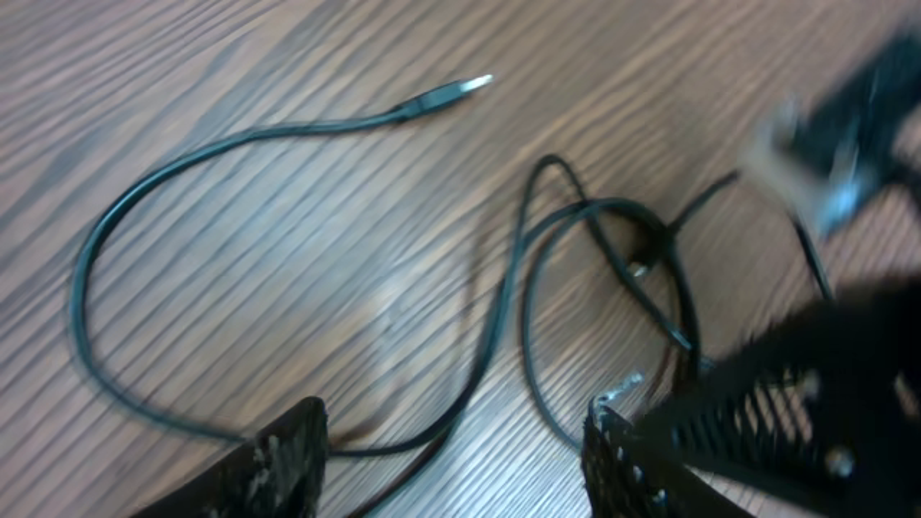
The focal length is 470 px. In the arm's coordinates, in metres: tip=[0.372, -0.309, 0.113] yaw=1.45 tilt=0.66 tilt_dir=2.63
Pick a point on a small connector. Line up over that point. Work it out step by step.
Small connector: at (452, 92)
Going straight down, the gripper lands at: (383, 372)
Error right in the picture ~ 0.028 m
Error up in the picture ~ 0.134 m
Picture right, in the arm's axes = (cos(yaw), sin(yaw)) = (cos(1.45), sin(1.45)) = (0.121, 0.993)
Picture up, in the arm's axes = (-sin(yaw), cos(yaw)) = (-0.993, 0.121)
Move = error right * picture right + error up * picture up = 0.028 * (0.121, 0.993) + 0.134 * (-0.993, 0.121) = (-0.130, 0.044) m
New position = tip + move = (0.372, -0.309) + (-0.130, 0.044) = (0.242, -0.265) m
Length of the move = sqrt((-0.130)**2 + 0.044**2) = 0.137 m
Lined up before moving (within 0.02 m)? 0.137 >= 0.02, so no
